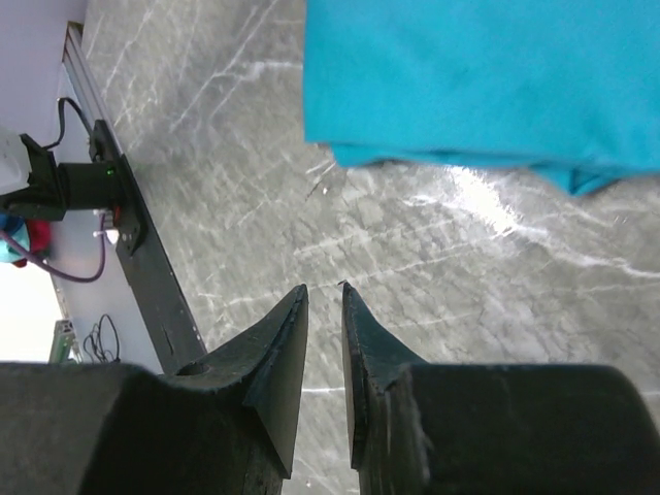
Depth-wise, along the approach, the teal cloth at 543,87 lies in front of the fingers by 0.078 m.
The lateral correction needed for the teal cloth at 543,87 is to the right.
